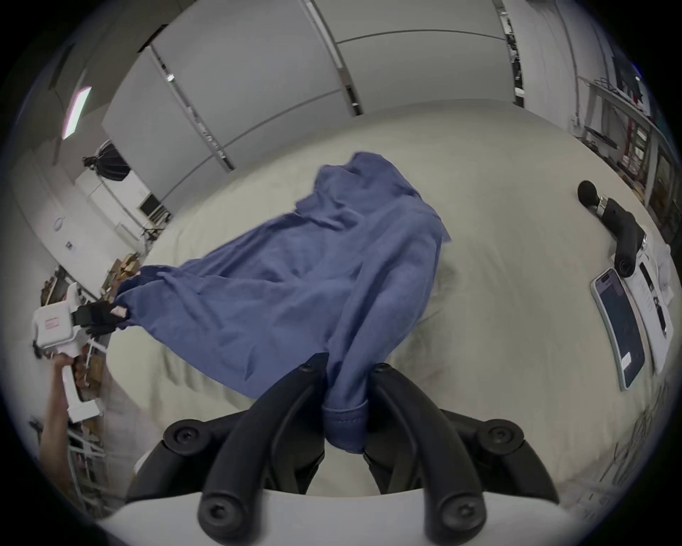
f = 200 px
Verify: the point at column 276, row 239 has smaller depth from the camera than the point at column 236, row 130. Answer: Yep.
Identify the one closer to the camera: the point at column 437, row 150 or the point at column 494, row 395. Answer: point at column 494, row 395
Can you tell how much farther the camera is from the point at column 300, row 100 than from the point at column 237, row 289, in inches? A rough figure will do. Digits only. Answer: 26
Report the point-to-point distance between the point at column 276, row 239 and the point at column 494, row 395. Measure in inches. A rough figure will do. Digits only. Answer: 14
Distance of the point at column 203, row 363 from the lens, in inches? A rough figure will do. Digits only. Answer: 8
